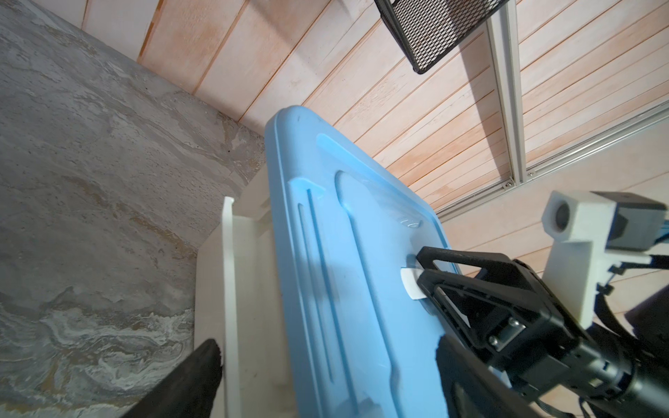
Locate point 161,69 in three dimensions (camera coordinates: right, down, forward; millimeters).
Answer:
(-218, -179, 307)

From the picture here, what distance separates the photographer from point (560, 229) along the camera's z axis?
168 millimetres

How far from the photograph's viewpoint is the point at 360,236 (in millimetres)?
153

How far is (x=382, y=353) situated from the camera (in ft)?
0.391

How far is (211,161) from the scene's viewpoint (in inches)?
12.44

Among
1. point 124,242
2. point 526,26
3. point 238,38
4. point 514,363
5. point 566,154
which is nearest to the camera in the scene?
point 514,363

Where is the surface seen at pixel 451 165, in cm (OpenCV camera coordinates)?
(35.3, -13.2, 66.5)

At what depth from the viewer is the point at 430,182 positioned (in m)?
0.710

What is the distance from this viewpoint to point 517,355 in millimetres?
177

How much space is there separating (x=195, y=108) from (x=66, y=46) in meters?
0.125

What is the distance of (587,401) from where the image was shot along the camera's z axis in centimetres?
18.5

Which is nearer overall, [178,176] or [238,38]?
[178,176]

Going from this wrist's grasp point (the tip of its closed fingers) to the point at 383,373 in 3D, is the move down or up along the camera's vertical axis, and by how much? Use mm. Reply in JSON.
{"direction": "down", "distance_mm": 20}

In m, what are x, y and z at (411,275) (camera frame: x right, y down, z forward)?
(0.071, 0.047, 0.198)

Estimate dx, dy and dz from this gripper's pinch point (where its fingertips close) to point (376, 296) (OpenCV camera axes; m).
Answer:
(0.029, -0.007, 0.042)

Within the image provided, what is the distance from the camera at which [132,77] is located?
0.919ft

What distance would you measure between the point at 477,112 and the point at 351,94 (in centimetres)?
31.0

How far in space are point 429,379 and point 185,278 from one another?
0.733 ft

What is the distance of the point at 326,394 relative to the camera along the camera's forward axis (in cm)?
8.5

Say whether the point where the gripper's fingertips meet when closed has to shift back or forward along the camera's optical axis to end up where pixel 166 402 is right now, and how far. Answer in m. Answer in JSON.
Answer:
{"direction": "back", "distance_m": 0.030}

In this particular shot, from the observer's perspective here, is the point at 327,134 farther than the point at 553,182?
No

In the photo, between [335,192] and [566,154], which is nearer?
[335,192]

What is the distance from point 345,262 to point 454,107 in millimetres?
500

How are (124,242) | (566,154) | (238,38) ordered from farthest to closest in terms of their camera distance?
1. (566,154)
2. (238,38)
3. (124,242)

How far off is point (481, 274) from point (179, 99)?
0.415 meters

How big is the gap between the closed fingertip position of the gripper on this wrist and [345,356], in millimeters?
11

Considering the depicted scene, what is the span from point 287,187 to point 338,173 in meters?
0.057
